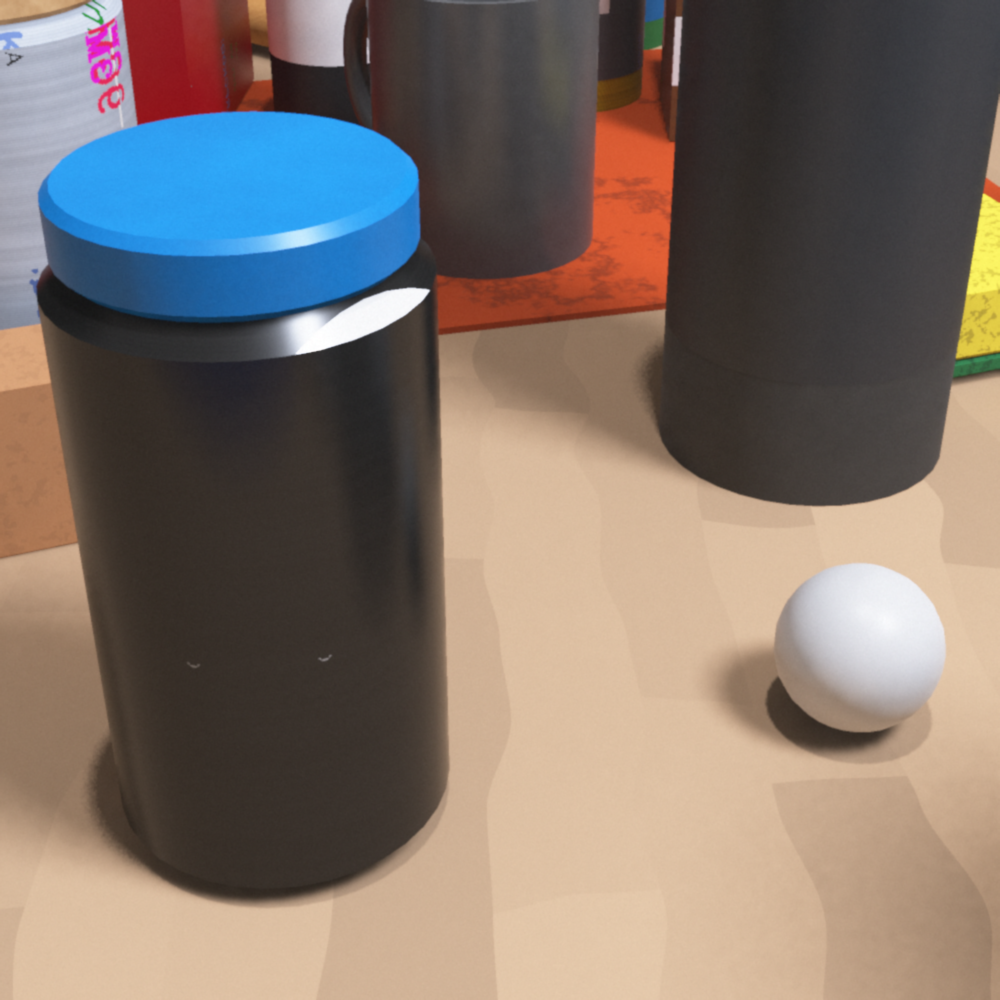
Query: At what distance from the camera does the jar at (255, 484) appear in m?
Result: 0.286m
Query: Estimate how far from the lens the spot at pixel (143, 282) is. I need it in m.
Result: 0.270m
Query: i need the depth for the spot at pixel (618, 387)
I need it in m.
Result: 0.538m
Query: is the ball at (859, 647) more distant from the lens than the mug at (486, 122)
Return a boolean.
Result: False
Query: Is the spot at pixel (345, 54) further back in the scene than the spot at pixel (256, 510)? Return a boolean.
Result: True
